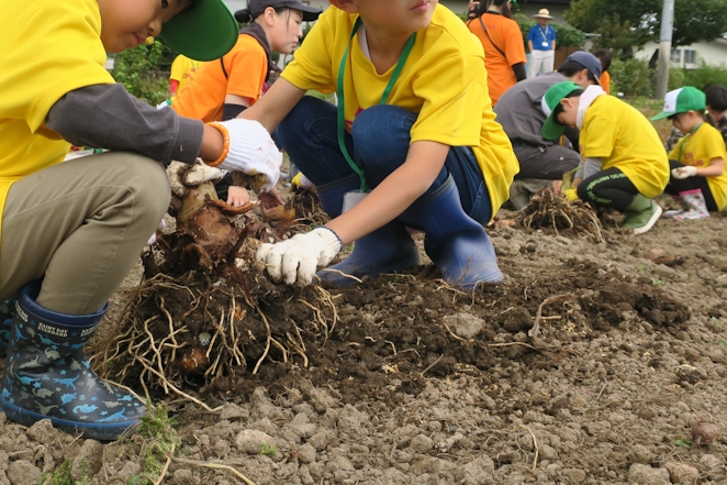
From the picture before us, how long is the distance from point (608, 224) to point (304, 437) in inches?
139

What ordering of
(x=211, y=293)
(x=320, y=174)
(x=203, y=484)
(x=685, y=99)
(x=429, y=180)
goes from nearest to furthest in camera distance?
(x=203, y=484) < (x=211, y=293) < (x=429, y=180) < (x=320, y=174) < (x=685, y=99)

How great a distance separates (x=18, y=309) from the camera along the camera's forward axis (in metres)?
1.62

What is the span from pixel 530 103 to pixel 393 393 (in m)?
3.99

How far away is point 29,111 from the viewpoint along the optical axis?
4.71 feet

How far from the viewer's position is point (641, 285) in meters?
2.60

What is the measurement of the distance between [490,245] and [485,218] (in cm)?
15

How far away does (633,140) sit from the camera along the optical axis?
196 inches

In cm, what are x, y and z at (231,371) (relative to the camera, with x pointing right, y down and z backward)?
(-34, 32, -187)

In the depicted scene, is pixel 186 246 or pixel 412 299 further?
pixel 412 299

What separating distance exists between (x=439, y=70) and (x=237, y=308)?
1.01 metres

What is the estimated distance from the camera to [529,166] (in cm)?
559

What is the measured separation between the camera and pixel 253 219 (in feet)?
6.69

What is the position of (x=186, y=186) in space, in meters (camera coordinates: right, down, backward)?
(-0.48, -0.15, -1.96)

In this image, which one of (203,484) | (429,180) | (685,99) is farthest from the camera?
(685,99)

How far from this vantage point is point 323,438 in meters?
1.67

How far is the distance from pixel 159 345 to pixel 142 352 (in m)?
0.07

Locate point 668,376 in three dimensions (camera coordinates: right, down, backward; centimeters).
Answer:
(80, 35, -206)

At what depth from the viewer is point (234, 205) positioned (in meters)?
2.15

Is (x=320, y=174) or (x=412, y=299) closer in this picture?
(x=412, y=299)

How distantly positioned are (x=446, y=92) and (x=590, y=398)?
0.99 meters

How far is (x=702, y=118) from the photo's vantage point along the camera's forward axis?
6220mm
